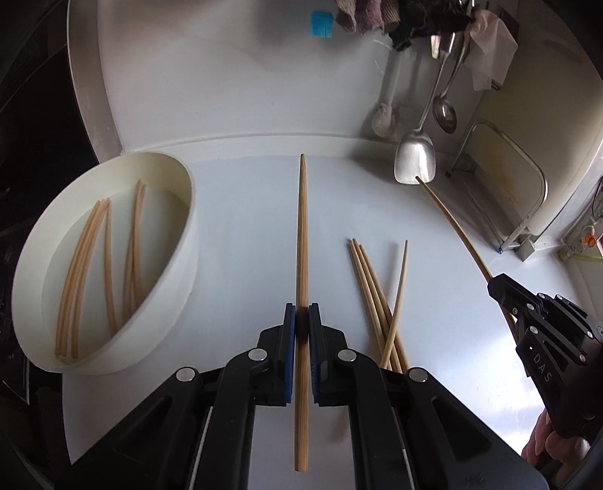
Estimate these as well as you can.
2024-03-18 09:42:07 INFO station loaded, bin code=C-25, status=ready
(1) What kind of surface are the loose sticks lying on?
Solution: A smooth, pale counter
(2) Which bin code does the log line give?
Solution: The log line gives the bin code C-25.
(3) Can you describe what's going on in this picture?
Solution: A black gripper holds a wooden stick upright in the view above a pale, shiny surface, with a few more sticks lying nearby and others in a white oval container on the left. On the right, a hand is working another black gripper that also holds a stick. Metal utensils hang at the back near a wire rack.
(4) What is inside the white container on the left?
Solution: Several wooden chopsticks
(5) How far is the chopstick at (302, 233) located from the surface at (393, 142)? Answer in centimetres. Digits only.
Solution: 34.3
